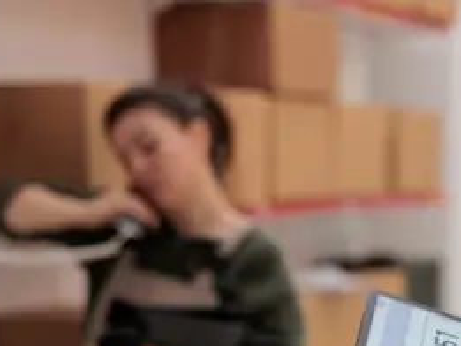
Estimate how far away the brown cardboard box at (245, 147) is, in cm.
288.9
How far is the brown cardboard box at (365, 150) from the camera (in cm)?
355.4
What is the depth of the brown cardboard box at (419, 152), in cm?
390.2
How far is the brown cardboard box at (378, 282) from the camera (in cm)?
374.9
